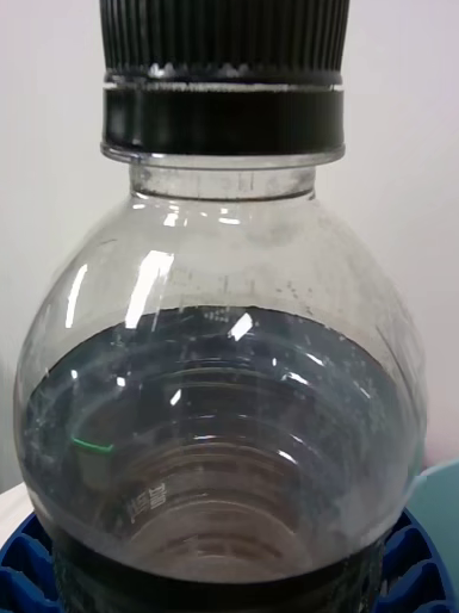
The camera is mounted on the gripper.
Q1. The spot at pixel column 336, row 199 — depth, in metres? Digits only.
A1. 0.394

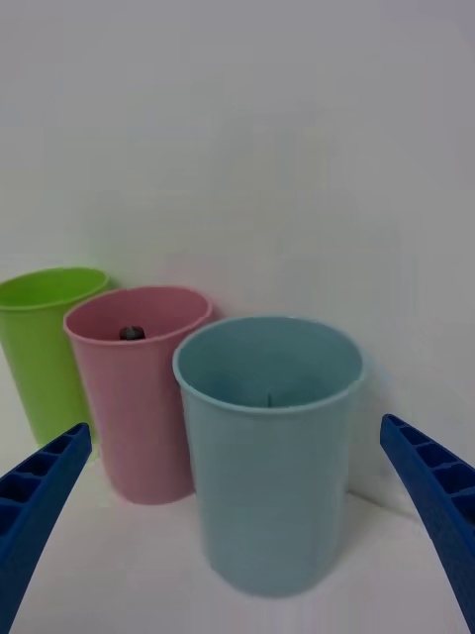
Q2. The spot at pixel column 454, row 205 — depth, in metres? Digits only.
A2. 0.297

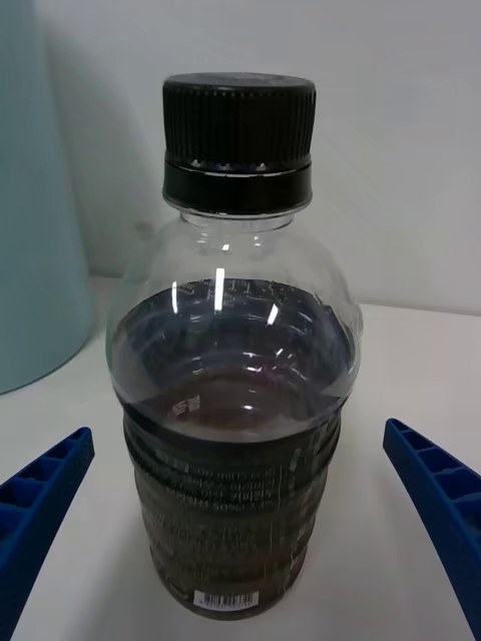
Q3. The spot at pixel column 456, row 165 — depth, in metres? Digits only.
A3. 0.265

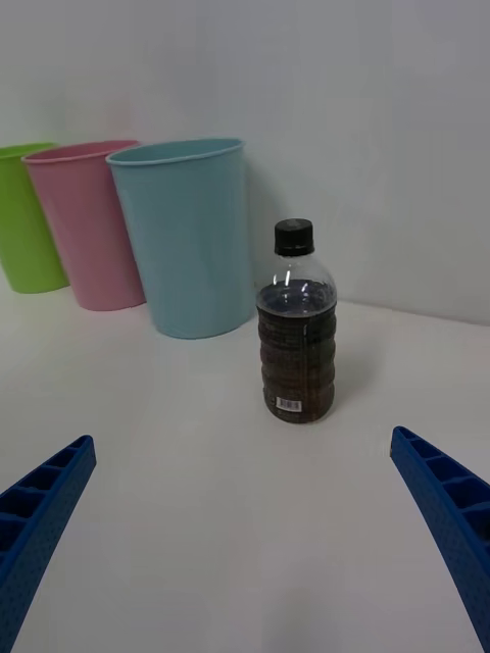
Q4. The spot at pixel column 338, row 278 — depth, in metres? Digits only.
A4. 0.548

